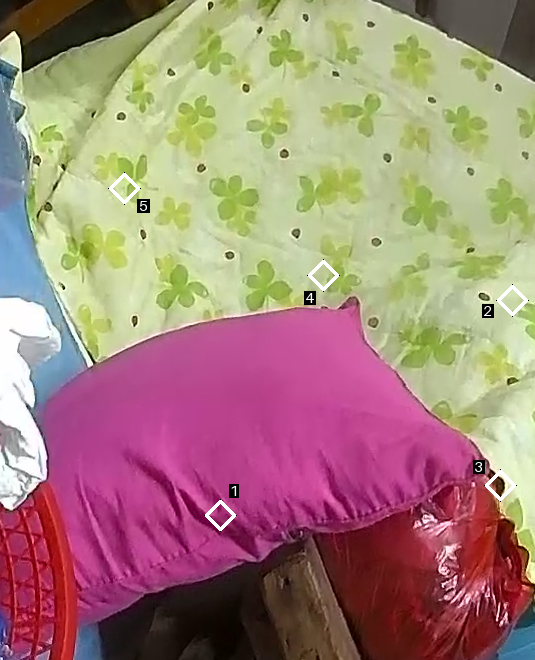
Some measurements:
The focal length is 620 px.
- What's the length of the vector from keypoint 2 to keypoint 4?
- about 16.8 in
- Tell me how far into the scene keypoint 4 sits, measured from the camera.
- about 47.7 in
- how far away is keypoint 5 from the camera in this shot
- about 45.3 in
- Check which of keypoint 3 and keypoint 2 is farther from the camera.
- keypoint 2
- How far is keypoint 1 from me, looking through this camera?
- about 13.9 in
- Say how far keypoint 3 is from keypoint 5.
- about 35.1 in
